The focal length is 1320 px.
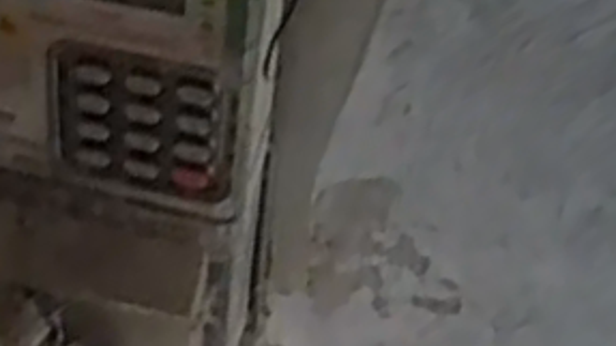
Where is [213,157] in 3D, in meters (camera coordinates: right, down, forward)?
(-0.026, -0.004, 0.363)

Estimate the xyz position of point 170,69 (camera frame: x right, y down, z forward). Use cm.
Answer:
(-3.6, -2.7, 34.6)

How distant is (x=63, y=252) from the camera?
0.39 m

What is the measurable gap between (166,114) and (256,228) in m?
0.09

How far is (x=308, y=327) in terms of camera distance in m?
0.47

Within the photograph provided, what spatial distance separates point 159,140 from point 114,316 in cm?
6.2

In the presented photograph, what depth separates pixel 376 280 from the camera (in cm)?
44.3

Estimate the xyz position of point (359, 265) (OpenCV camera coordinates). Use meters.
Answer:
(0.017, 0.030, 0.440)

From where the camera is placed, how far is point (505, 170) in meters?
0.40

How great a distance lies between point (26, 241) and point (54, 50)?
0.07 meters

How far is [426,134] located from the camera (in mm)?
397

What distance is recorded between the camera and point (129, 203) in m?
0.38

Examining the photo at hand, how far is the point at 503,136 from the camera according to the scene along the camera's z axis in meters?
0.39

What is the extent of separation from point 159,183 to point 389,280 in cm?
10.4

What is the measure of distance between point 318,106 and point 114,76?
7.4 centimetres

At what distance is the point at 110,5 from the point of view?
332mm

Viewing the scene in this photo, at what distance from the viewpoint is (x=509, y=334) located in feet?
1.47
